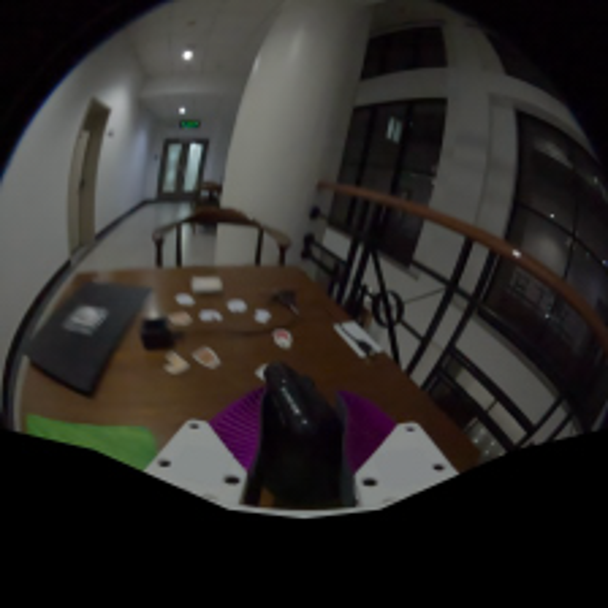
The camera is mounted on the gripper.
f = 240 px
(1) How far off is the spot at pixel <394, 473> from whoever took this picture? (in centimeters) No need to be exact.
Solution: I'd estimate 6 centimeters.
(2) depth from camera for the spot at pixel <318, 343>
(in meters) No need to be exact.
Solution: 0.43 meters.
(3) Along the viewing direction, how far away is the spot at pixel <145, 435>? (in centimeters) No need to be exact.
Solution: I'd estimate 19 centimeters.
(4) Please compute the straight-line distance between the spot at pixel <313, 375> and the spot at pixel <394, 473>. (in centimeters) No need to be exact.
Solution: Roughly 29 centimeters.
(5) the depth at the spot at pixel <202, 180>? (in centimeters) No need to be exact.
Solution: I'd say 550 centimeters.
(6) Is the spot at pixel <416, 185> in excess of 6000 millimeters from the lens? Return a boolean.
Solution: false
